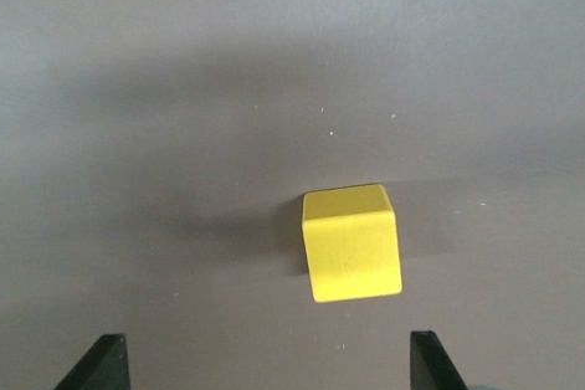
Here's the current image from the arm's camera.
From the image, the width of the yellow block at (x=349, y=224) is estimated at 5 cm.
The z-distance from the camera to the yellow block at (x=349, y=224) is 26 cm.
